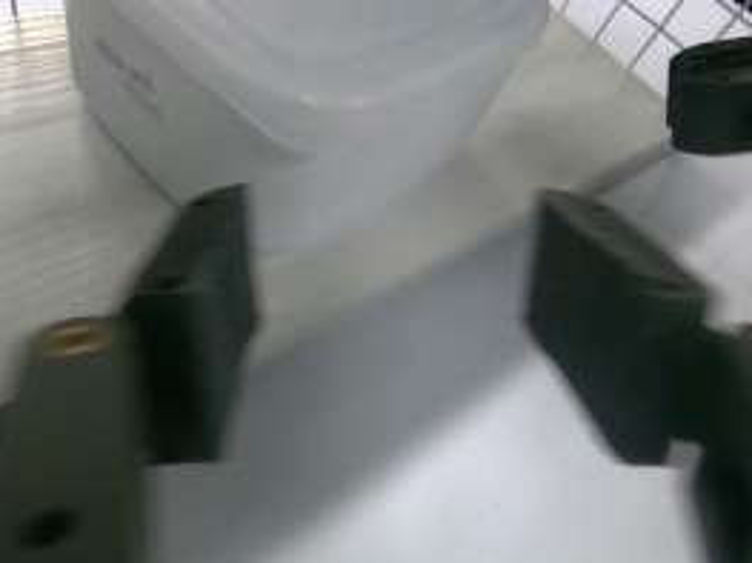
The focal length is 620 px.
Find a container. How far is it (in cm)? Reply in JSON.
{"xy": [298, 38], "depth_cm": 14.4}
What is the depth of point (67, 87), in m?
0.202
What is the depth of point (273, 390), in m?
0.175
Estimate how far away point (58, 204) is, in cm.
17.3
